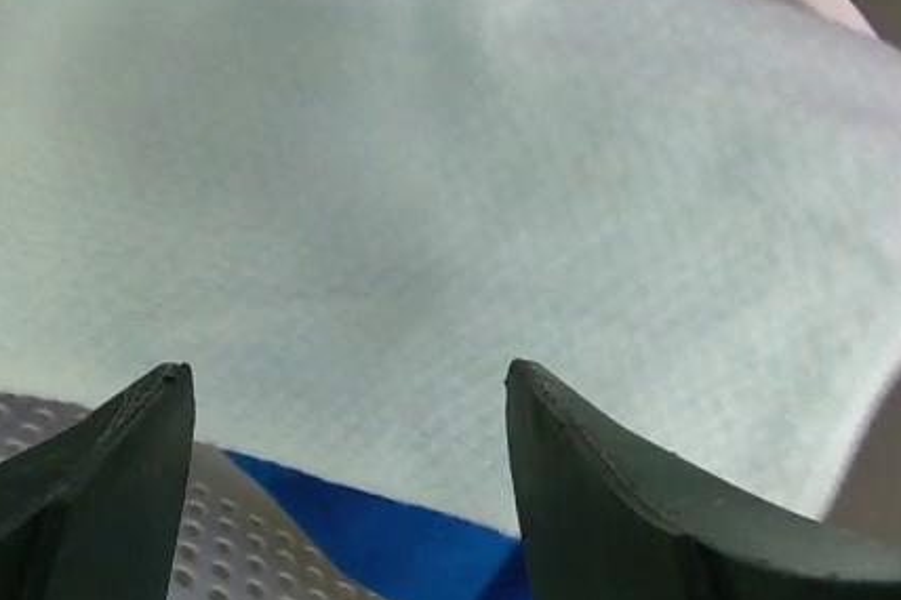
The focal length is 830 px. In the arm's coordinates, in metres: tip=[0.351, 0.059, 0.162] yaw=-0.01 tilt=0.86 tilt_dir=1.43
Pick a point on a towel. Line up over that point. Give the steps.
Towel: pixel (342, 140)
Where the gripper would land: (320, 355)
Gap right in the image ~ 0.004 m
Gap up in the image ~ 0.050 m
Image right, in the arm's axes = (cos(yaw), sin(yaw)) = (cos(-0.01), sin(-0.01)) = (1.000, -0.010)
Image up, in the arm's axes = (-sin(yaw), cos(yaw)) = (0.010, 1.000)
Move = gap right * image right + gap up * image up = 0.004 * (1.000, -0.010) + 0.050 * (0.010, 1.000) = (0.005, 0.050) m
Target = tip + move = (0.351, 0.059) + (0.005, 0.050) = (0.356, 0.109) m
Distance to move = sqrt(0.005**2 + 0.050**2) = 0.050 m
Lined up before the move (within 0.02 m)? 0.050 >= 0.02, so no
